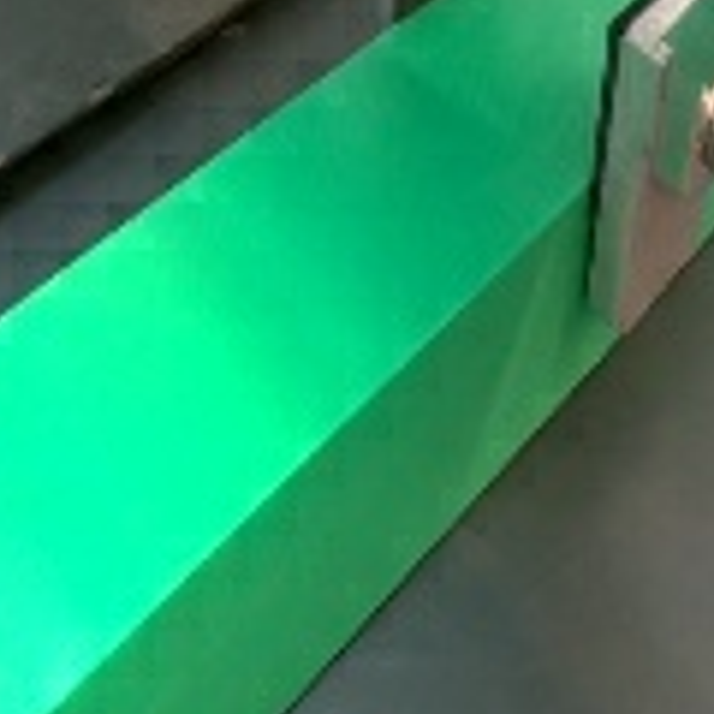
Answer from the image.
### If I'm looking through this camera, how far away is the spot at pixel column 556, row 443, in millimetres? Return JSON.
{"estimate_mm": 147}

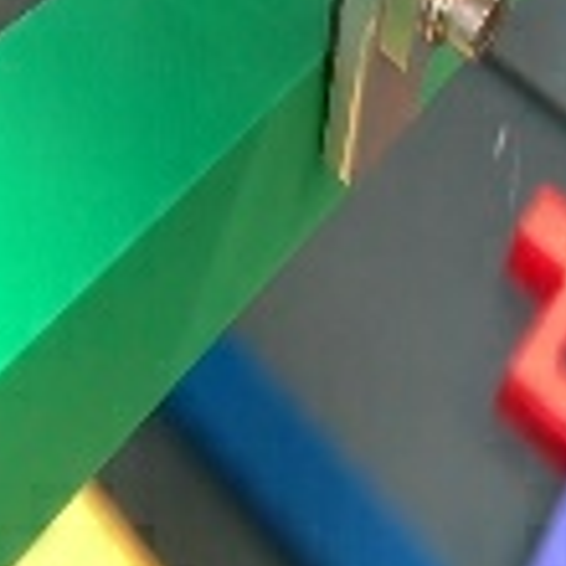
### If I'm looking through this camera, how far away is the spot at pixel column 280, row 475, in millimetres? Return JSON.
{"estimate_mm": 384}

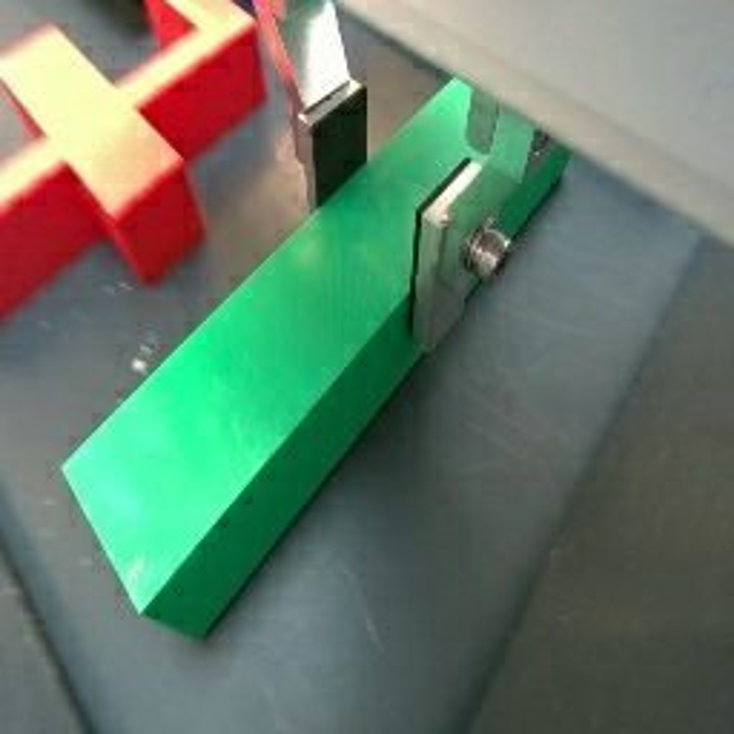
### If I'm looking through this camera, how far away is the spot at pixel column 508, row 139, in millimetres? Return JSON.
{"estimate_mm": 113}

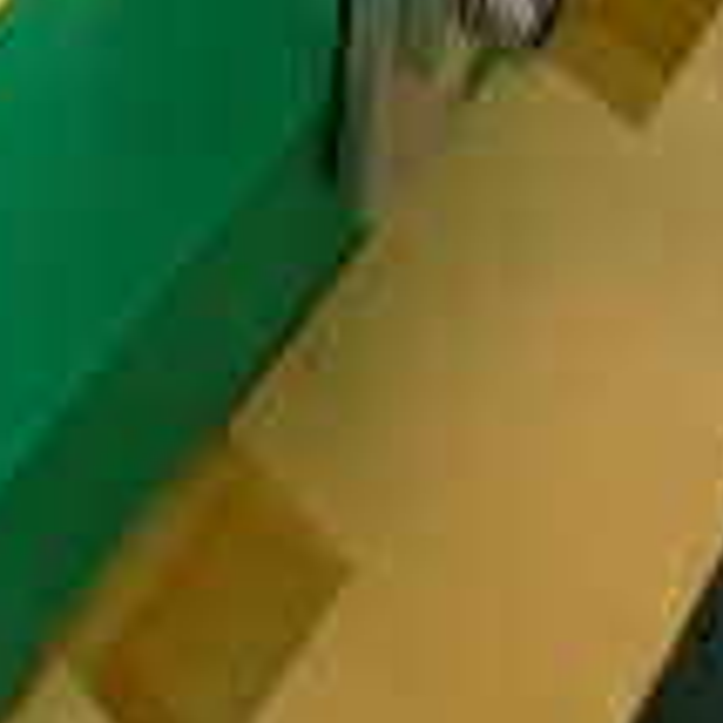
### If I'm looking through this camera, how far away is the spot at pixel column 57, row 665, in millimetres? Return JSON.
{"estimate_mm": 135}

